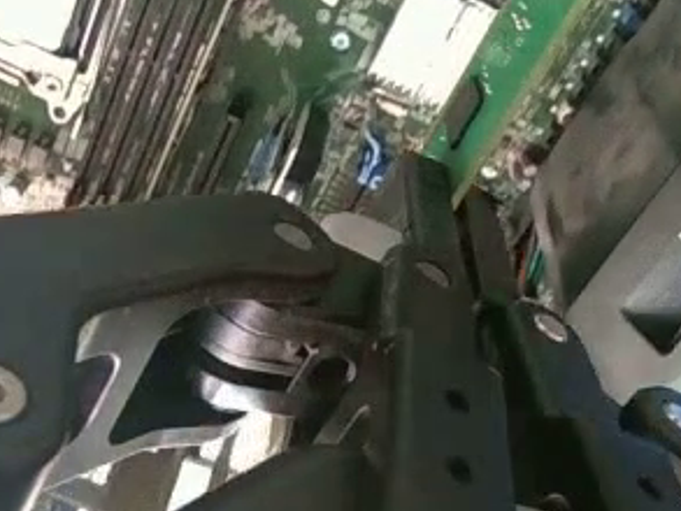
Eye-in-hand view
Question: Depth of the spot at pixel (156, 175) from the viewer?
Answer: About 0.403 m

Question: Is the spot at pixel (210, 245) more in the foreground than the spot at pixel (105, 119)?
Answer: Yes

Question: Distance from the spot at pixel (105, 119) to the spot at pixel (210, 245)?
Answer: About 0.302 m

